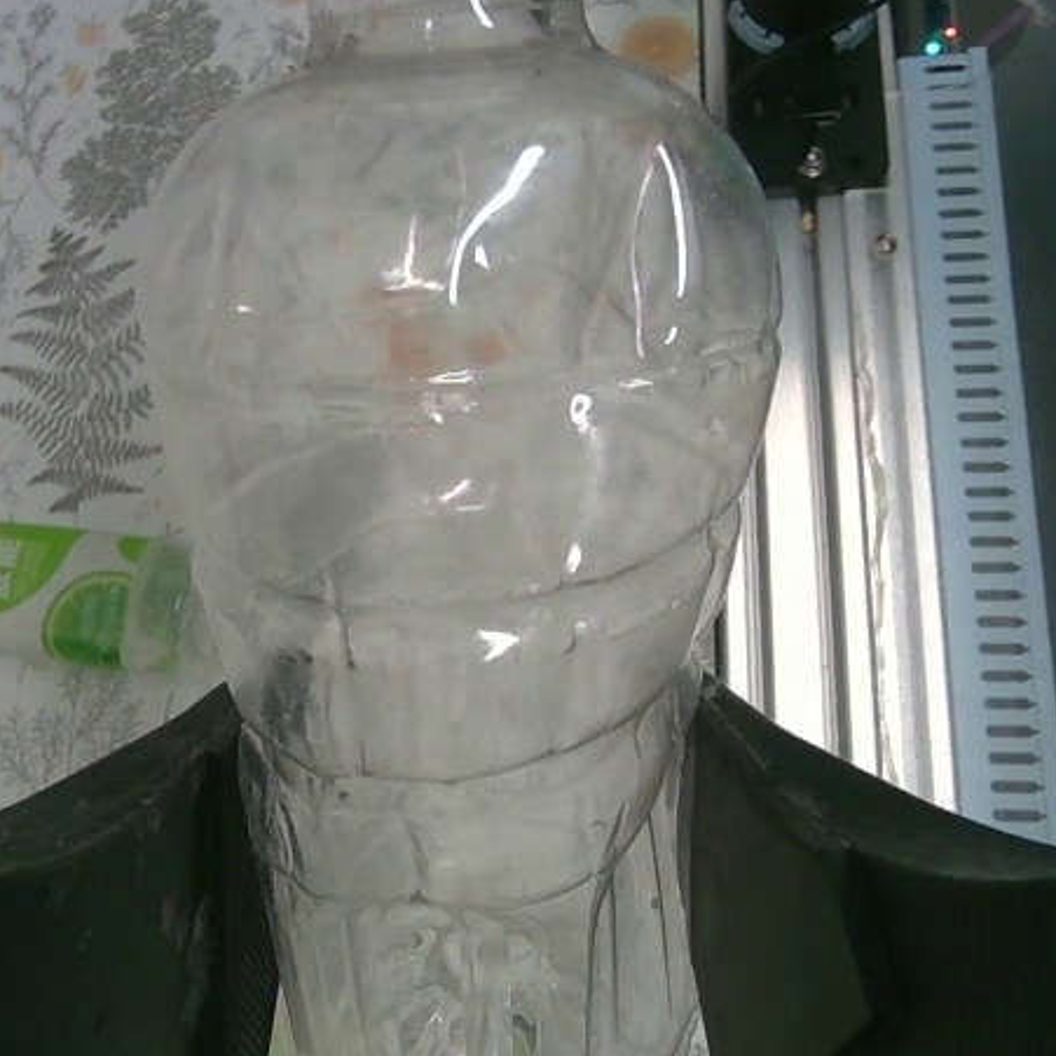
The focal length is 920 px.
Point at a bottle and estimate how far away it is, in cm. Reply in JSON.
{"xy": [19, 588], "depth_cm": 37.5}
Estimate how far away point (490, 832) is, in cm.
8.4
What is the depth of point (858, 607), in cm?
38.3
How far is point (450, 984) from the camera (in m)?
0.090
